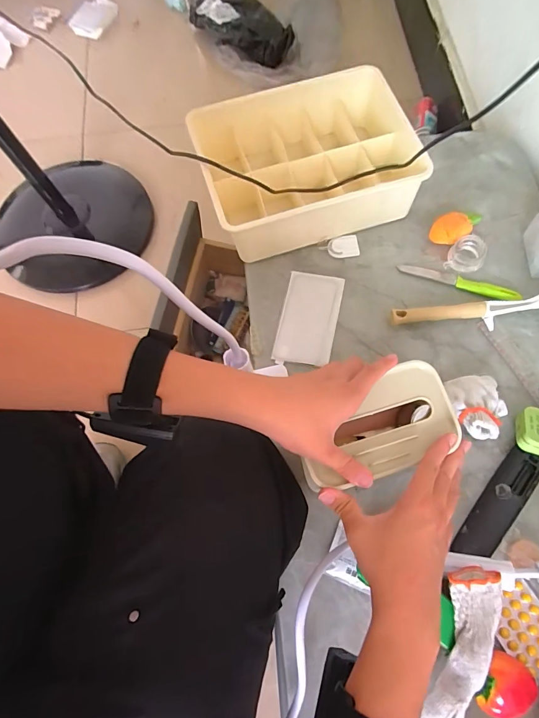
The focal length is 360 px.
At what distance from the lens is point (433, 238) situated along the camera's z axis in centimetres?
56.2

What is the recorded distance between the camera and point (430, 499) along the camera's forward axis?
0.996 ft

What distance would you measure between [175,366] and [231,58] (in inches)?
46.40

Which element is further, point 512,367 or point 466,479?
point 512,367

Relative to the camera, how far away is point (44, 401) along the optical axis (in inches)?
10.53

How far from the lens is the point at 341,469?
1.092 feet

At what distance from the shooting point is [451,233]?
0.548 metres

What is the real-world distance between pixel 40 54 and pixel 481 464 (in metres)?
1.619

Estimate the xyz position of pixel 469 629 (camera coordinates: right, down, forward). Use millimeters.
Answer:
(202, 276, 298)

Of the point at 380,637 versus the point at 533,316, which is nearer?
the point at 380,637

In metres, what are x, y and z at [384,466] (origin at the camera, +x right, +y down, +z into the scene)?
(0.121, 0.116, 0.348)

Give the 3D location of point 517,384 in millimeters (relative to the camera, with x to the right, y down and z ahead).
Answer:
(348, 41, 464)

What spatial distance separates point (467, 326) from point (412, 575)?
38.4 centimetres

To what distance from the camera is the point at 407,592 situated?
0.239m

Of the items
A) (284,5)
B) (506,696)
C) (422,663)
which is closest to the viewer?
(422,663)

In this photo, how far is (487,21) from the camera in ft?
3.306

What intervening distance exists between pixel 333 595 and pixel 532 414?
0.341 m

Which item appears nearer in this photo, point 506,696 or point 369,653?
point 369,653

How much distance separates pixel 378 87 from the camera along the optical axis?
617mm

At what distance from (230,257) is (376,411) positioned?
0.504 meters

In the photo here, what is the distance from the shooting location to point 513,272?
540 mm

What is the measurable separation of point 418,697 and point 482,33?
1.415 metres

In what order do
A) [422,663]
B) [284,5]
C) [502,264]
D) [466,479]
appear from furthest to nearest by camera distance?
1. [284,5]
2. [502,264]
3. [466,479]
4. [422,663]
